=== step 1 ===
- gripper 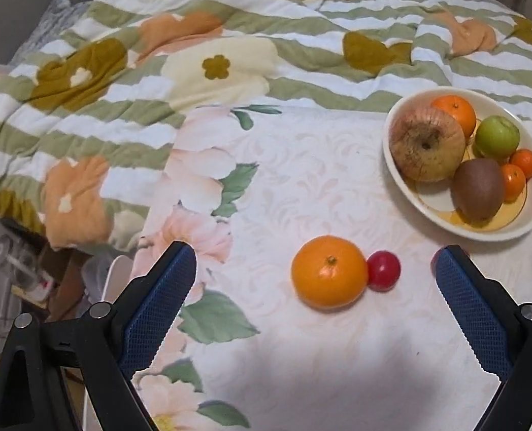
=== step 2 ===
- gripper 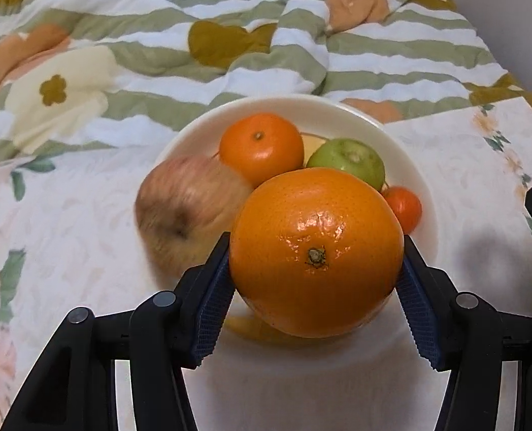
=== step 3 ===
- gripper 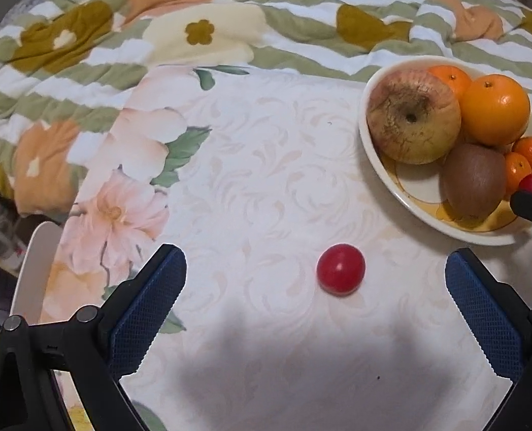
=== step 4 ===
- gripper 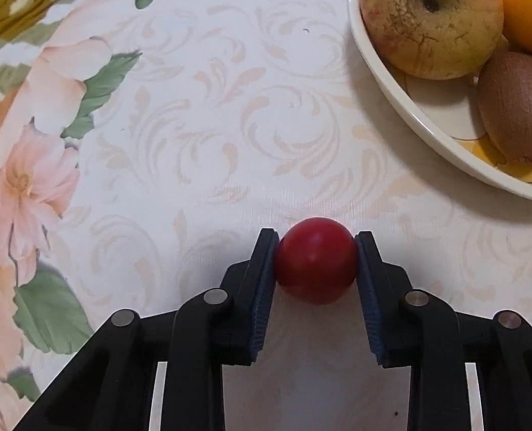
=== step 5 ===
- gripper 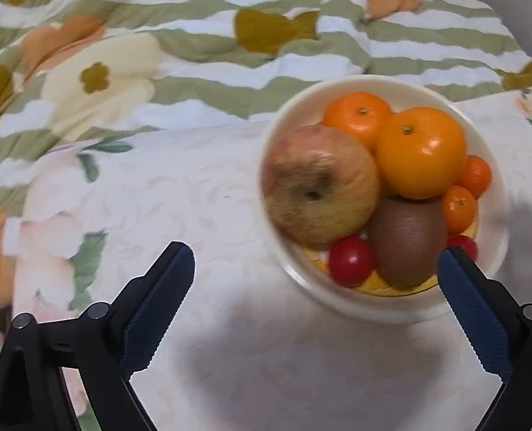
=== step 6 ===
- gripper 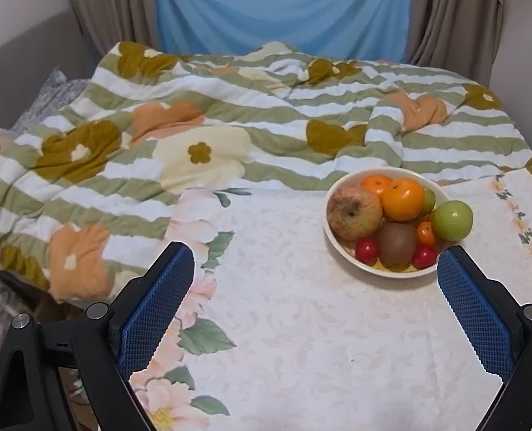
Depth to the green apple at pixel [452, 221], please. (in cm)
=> 34.1 centimeters
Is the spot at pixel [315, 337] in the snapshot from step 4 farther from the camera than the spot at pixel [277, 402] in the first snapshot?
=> No
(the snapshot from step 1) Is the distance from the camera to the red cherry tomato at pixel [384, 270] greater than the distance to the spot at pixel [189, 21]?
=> No
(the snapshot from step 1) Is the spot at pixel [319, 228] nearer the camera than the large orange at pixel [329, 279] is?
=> No
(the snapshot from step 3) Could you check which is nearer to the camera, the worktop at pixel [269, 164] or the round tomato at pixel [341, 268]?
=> The round tomato
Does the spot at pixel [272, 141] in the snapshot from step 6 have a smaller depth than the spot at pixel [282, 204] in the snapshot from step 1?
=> No
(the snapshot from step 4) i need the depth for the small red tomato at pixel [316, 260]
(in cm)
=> 10.3 centimeters
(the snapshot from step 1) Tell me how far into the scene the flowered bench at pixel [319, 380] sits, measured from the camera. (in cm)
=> 22.3 centimeters
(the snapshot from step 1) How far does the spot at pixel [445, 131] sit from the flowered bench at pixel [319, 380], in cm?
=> 23.3 centimeters
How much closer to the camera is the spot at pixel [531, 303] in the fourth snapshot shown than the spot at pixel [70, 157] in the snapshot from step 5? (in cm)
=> 14.8 centimeters
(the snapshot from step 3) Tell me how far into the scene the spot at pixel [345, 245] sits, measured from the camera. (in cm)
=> 19.8 centimeters
